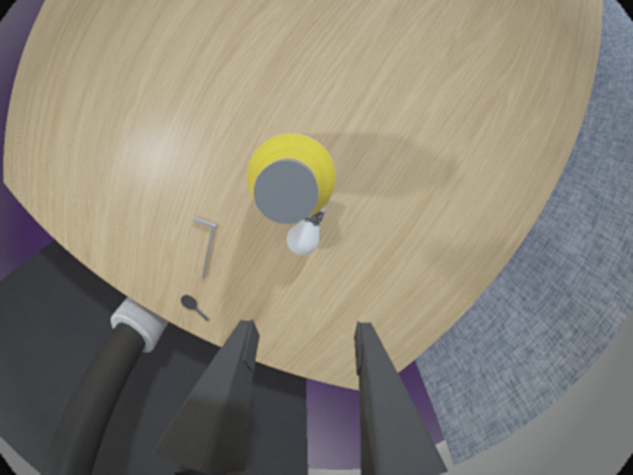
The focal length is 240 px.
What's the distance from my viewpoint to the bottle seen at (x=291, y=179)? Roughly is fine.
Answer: ~10cm
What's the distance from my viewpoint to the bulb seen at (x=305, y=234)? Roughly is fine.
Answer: ~22cm
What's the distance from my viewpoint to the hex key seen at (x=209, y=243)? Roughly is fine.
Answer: ~24cm
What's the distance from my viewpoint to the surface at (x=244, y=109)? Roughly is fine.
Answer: ~19cm
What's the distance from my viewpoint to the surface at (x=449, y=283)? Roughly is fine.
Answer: ~28cm
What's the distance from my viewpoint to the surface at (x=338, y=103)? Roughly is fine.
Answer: ~19cm
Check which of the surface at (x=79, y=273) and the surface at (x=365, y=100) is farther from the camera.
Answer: the surface at (x=79, y=273)
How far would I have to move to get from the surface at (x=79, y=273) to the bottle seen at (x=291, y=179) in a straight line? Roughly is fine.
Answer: ~76cm
